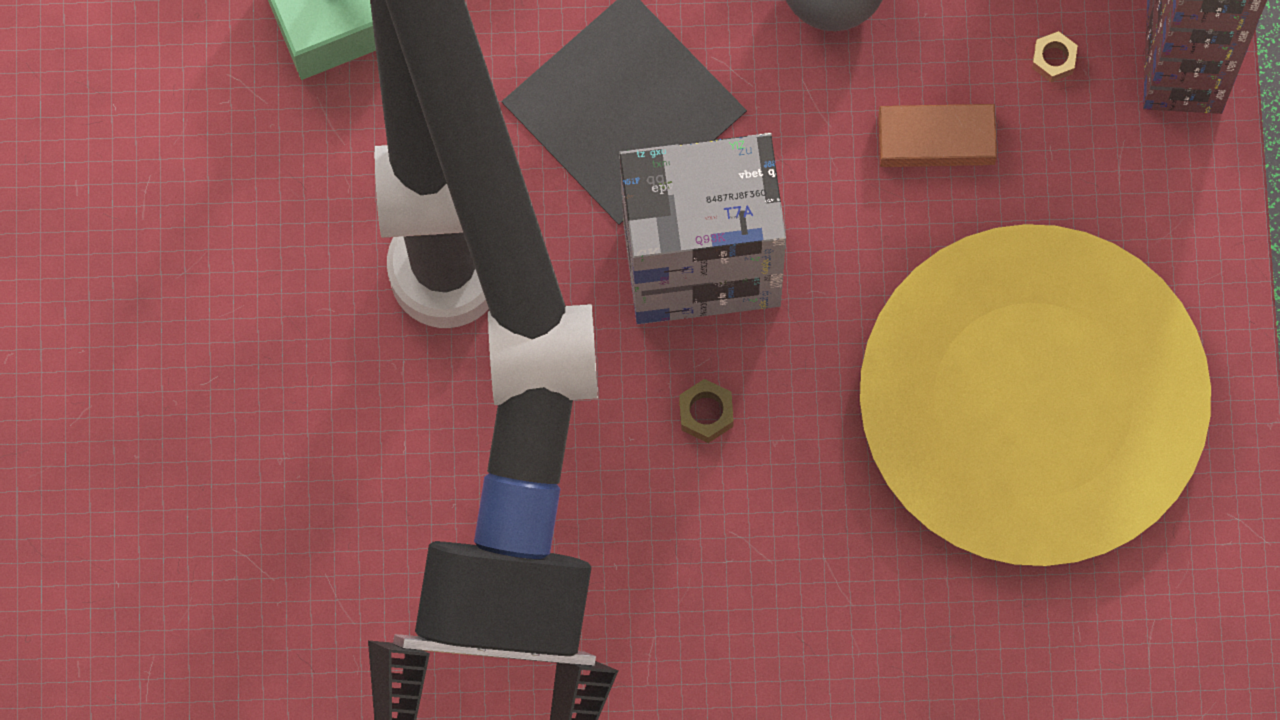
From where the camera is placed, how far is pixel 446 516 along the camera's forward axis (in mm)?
2735

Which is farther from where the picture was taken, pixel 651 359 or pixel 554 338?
pixel 651 359

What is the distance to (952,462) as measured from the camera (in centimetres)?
273.4

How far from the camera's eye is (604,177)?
278.2 centimetres

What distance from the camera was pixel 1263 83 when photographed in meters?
3.660

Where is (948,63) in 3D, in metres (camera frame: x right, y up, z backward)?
(0.194, 0.186, -2.800)

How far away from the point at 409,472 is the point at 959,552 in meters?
0.341

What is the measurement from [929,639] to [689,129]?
355 millimetres

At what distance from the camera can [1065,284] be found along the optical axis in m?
2.756

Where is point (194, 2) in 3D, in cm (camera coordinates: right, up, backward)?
(-28.2, 22.6, -281.6)

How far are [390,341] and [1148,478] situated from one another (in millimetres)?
475

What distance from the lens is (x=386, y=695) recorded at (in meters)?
2.474

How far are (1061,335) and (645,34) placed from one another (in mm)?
324

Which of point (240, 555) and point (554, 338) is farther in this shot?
point (240, 555)

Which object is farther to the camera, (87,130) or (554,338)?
(87,130)

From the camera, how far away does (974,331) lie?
9.038 ft

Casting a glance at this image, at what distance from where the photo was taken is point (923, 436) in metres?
2.735

